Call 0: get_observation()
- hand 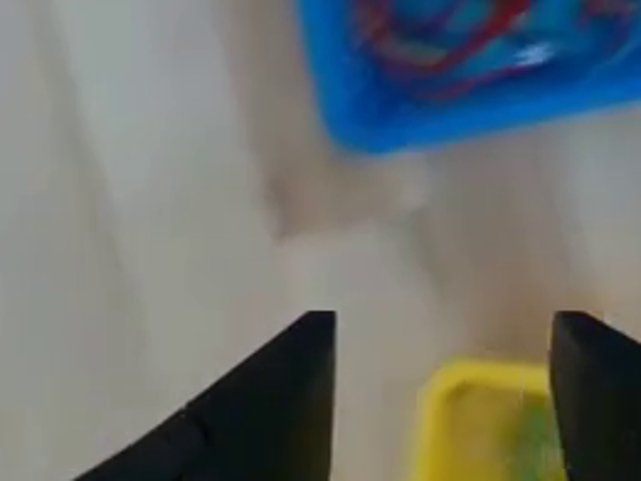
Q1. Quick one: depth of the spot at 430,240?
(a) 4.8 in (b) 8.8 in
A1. b

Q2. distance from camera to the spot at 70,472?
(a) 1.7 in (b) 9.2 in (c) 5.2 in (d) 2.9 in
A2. b

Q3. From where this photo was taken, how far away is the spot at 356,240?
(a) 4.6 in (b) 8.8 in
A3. b

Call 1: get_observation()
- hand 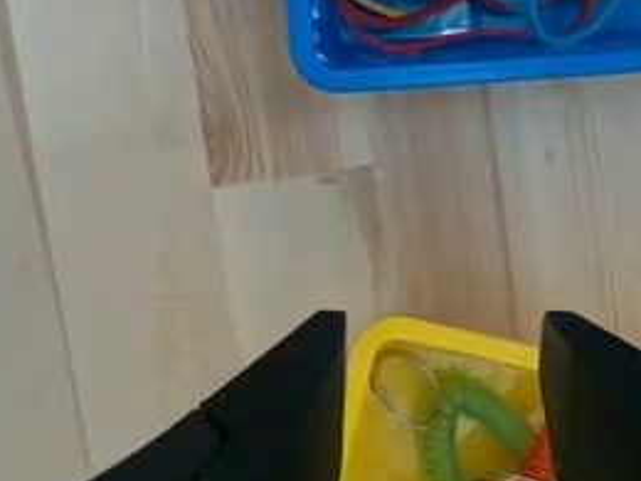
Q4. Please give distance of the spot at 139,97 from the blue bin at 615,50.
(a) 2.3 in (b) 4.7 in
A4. b

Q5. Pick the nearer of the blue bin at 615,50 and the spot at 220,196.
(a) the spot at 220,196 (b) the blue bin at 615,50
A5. b

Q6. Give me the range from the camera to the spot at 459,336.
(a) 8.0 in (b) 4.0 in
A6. a

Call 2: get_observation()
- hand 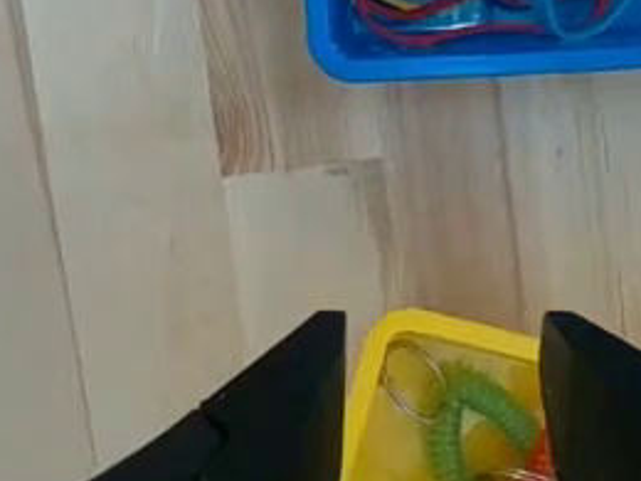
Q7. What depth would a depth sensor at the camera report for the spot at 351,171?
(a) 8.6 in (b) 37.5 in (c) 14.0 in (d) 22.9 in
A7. a

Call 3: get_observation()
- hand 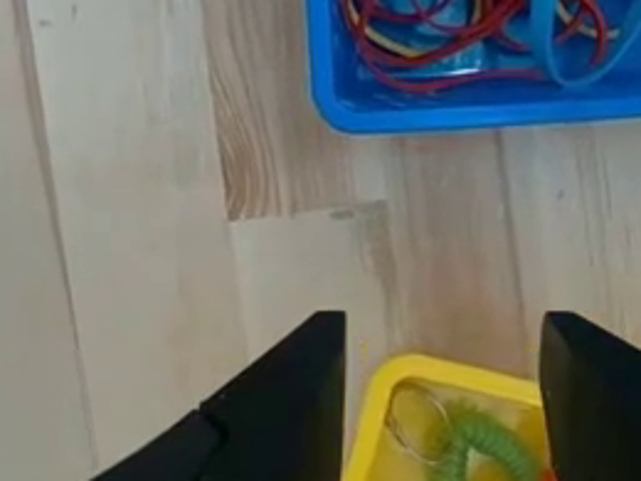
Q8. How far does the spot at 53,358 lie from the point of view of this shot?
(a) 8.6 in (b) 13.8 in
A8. a

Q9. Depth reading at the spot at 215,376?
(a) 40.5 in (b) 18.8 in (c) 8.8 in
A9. c

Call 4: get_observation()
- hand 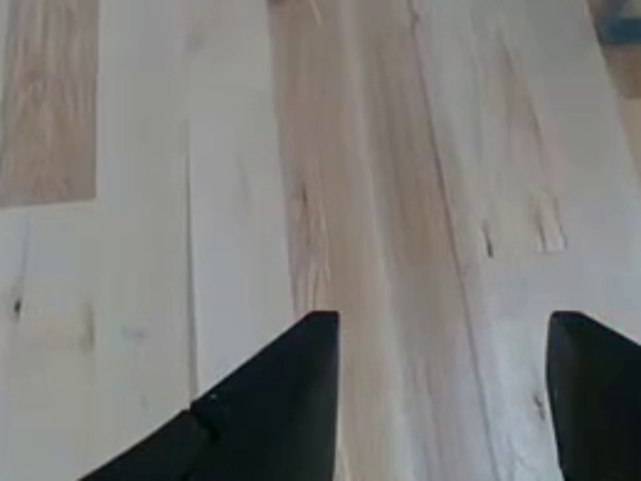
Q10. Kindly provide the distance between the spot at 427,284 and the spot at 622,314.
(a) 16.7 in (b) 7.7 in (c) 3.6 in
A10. c

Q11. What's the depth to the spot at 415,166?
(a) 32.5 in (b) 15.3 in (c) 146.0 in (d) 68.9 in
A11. b

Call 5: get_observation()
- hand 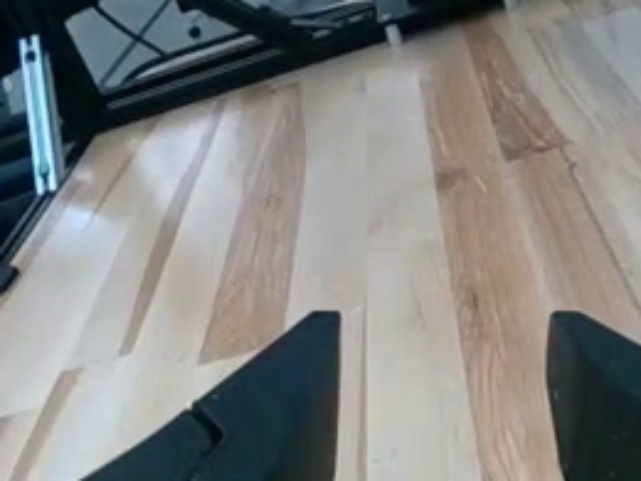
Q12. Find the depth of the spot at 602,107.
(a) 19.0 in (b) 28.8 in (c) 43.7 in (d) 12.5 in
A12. a

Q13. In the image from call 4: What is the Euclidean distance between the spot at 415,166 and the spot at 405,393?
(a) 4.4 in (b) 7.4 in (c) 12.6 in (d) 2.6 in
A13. a

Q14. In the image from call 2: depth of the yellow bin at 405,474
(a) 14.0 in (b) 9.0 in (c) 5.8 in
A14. b

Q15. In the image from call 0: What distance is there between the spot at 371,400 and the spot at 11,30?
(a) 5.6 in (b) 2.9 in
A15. a

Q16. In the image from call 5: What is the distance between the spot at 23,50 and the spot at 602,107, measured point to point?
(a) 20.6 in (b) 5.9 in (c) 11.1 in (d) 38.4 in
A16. a

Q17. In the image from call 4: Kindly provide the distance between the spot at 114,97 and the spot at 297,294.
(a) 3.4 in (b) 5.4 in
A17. b

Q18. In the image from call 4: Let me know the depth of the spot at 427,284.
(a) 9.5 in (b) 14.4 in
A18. b

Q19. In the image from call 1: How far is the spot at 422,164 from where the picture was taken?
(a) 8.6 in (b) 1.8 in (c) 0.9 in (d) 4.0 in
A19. a

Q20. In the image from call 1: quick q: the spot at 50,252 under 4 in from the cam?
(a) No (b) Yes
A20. a

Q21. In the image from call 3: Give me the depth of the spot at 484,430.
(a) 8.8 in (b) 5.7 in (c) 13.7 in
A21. a

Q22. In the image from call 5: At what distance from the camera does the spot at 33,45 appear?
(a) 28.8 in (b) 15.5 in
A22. a

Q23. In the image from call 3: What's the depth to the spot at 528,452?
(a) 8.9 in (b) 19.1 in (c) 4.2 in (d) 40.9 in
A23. a

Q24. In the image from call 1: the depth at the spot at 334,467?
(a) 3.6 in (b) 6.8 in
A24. a

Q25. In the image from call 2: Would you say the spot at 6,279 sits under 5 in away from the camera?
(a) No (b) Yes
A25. a

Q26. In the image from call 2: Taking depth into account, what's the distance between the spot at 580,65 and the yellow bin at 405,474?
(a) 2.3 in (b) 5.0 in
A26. b

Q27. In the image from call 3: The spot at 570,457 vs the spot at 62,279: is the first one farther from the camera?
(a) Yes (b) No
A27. b

